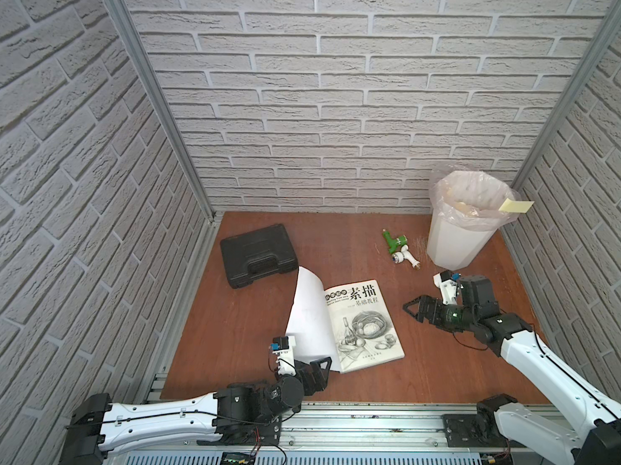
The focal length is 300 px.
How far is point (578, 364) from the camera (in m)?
0.862
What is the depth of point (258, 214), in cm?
123.8
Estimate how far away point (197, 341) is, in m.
0.902
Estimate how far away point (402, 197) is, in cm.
120.1
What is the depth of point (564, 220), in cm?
90.8
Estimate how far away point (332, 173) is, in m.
1.116
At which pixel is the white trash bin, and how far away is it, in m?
(465, 219), 0.843 m
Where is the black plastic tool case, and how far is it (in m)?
(249, 257), 1.021 m
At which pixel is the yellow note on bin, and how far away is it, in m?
(510, 206), 0.878 m
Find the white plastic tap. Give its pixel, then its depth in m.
(404, 254), 1.083 m
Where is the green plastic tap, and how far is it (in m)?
(395, 245), 1.117 m
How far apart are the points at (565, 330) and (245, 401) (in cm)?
91.5
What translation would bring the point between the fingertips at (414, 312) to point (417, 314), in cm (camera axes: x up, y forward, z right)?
1.4, -9.1, -1.7
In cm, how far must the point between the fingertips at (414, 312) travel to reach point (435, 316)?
11.0
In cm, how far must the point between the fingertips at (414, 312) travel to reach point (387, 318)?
12.3
